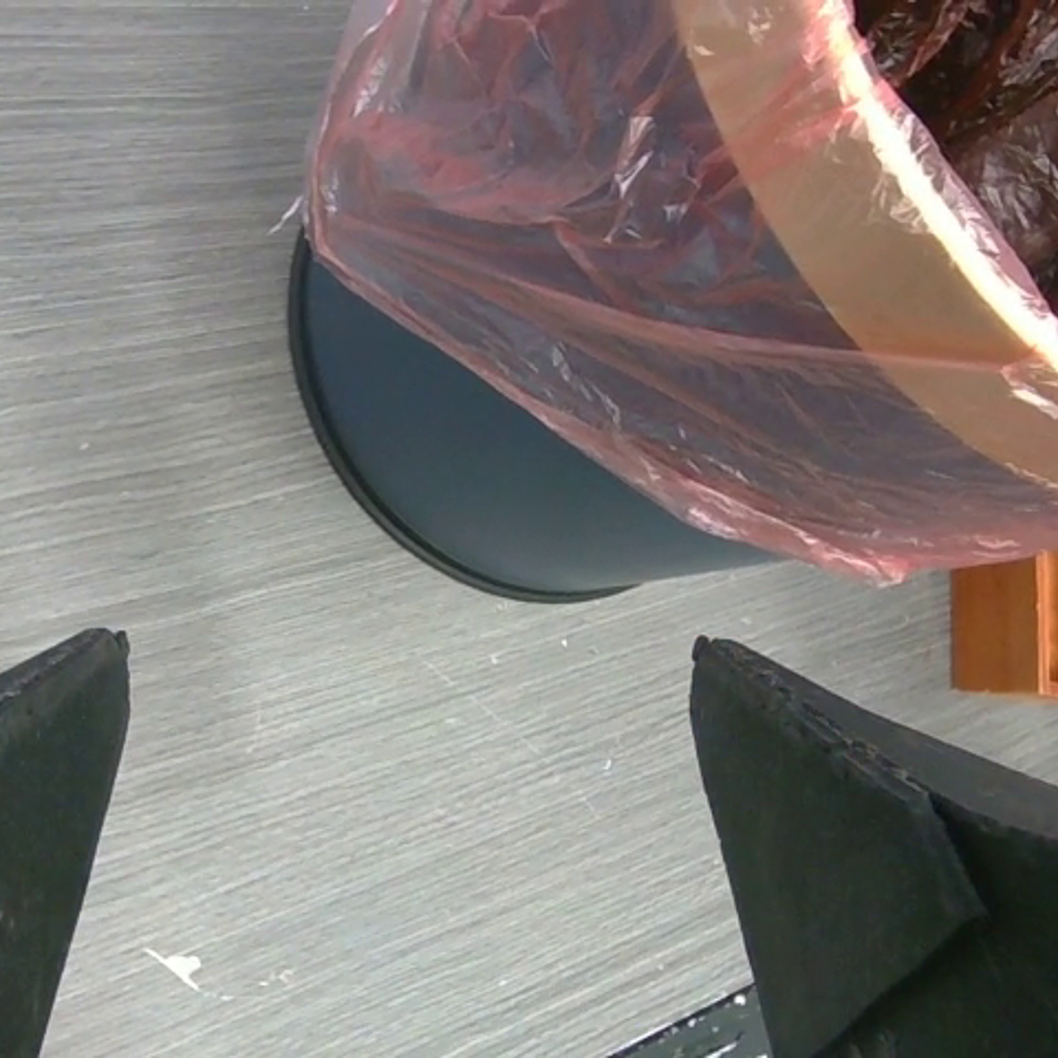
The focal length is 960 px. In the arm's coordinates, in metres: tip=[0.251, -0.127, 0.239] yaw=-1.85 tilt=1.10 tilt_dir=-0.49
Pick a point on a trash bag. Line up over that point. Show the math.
Trash bag: pixel (640, 197)
Going straight down, the gripper lands at: (187, 686)
Gap right in the picture ≈ 0.044 m
Gap up in the picture ≈ 0.085 m
Picture right, in the arm's axes = (cos(yaw), sin(yaw)) = (cos(-1.85), sin(-1.85)) = (-0.276, -0.961)
Picture up, in the arm's axes = (-sin(yaw), cos(yaw)) = (0.961, -0.276)
Move = gap right × picture right + gap up × picture up = 0.044 × (-0.276, -0.961) + 0.085 × (0.961, -0.276) = (0.070, -0.066) m
Target = tip + move = (0.251, -0.127) + (0.070, -0.066) = (0.321, -0.193) m
Distance to move = √(0.070² + (-0.066)²) = 0.096 m
Lined up before the move (within 0.02 m)? 0.096 ≥ 0.02, so no
